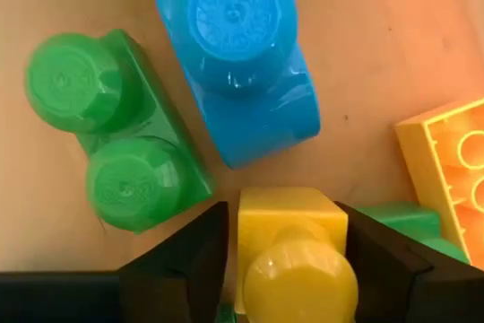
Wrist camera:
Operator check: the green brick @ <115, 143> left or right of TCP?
left

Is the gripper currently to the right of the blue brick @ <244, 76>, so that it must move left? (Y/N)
Y

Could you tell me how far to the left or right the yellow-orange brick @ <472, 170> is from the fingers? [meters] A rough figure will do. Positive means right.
+0.07

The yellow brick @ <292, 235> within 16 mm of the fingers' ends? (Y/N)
N

